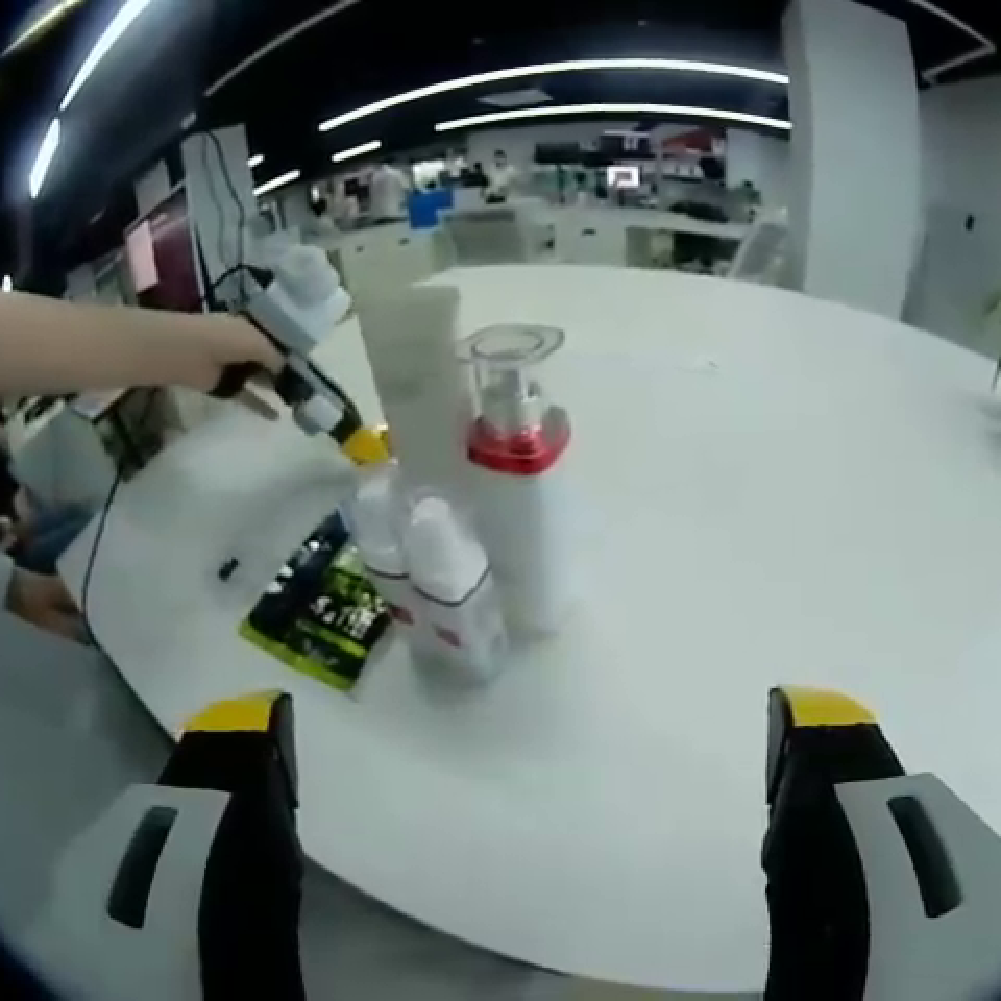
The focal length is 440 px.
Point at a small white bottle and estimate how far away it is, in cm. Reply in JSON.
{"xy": [461, 645], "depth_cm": 19.5}
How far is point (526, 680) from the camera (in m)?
0.230
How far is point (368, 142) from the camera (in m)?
3.369
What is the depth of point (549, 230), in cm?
209.7
